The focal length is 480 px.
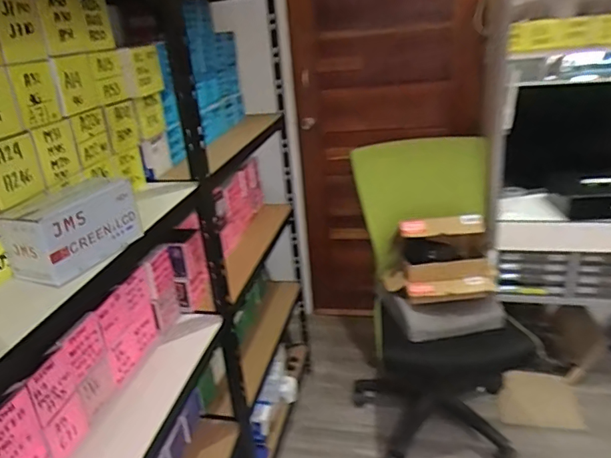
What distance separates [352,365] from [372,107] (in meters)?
1.112

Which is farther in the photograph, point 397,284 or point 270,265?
point 270,265

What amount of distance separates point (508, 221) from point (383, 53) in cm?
79.8

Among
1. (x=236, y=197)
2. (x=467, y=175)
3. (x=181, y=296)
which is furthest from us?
(x=467, y=175)

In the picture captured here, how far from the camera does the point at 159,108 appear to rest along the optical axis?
1.033 metres

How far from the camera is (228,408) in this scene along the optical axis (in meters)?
1.364

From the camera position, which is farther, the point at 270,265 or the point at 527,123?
the point at 270,265

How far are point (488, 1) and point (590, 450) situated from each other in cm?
155.6

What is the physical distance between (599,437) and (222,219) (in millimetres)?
1485

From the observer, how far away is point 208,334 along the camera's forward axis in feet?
3.624

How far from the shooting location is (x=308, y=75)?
1994 millimetres

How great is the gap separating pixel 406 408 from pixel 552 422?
0.512 metres

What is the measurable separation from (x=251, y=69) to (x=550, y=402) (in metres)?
1.641

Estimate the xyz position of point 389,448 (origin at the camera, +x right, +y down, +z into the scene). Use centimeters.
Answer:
(29.9, 78.2, 173.8)

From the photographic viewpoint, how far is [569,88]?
5.189ft

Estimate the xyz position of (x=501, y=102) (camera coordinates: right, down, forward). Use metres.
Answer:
(0.627, -0.407, 1.577)

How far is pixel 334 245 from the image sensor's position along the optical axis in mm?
2295

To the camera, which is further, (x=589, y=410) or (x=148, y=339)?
(x=589, y=410)

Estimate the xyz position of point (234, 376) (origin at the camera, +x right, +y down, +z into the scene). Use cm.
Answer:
(-19.5, 40.0, 131.1)

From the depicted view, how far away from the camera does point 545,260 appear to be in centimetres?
176.2

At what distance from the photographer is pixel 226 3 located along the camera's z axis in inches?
50.81

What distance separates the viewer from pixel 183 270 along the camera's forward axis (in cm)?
112.9

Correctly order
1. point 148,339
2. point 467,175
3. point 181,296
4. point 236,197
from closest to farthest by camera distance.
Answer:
point 148,339
point 181,296
point 236,197
point 467,175
